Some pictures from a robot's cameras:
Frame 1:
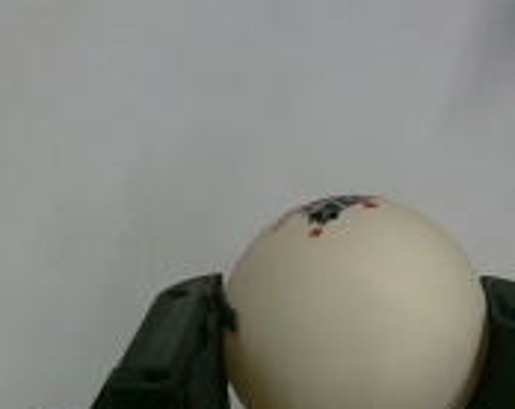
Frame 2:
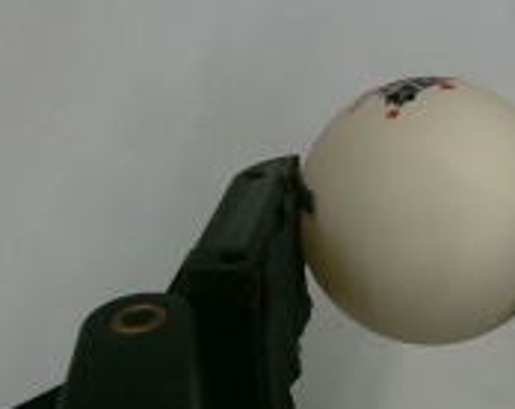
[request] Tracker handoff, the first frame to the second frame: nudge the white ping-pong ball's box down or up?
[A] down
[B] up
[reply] B
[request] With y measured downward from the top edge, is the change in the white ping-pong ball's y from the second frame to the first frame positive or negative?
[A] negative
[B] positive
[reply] B
